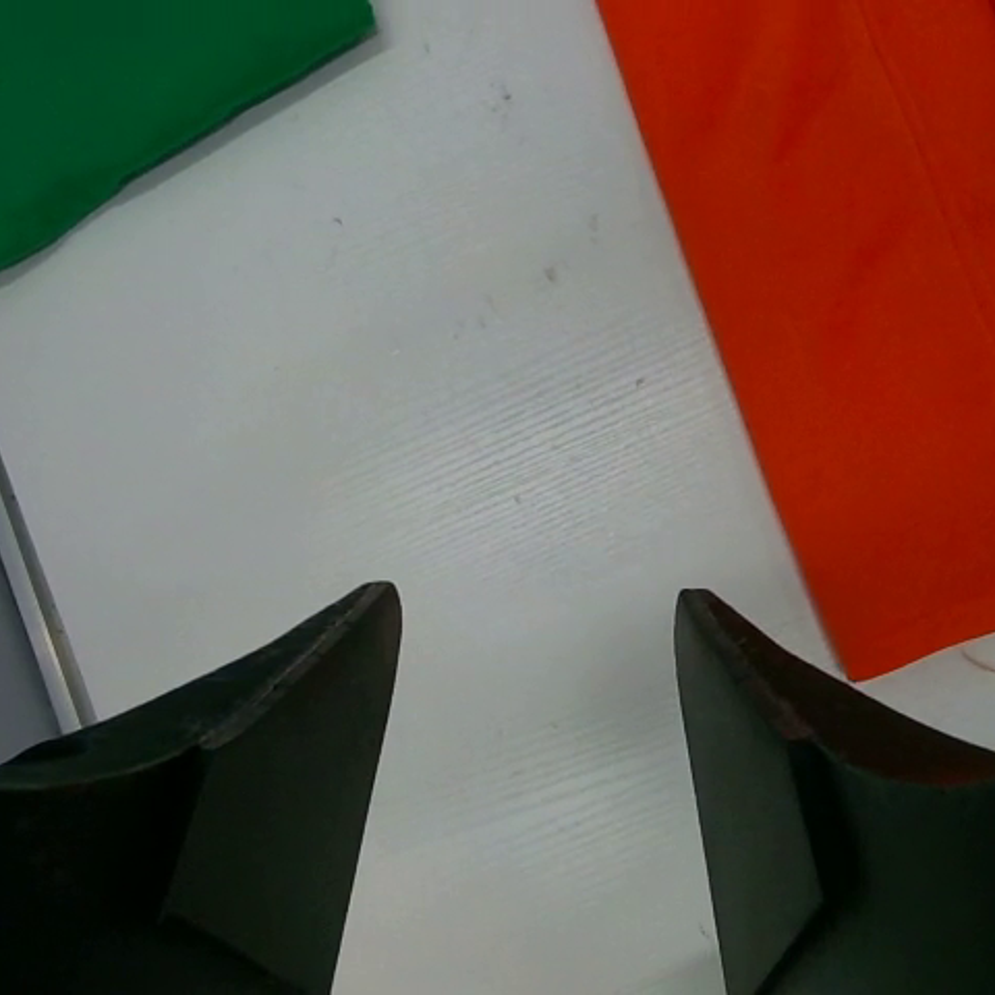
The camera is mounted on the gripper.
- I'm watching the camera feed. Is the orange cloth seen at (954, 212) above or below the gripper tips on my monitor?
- Above
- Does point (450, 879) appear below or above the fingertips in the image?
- Below
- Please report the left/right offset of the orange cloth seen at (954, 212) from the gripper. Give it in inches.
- 6.7 inches right
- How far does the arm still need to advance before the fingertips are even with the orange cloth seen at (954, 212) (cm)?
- About 23.5 centimetres
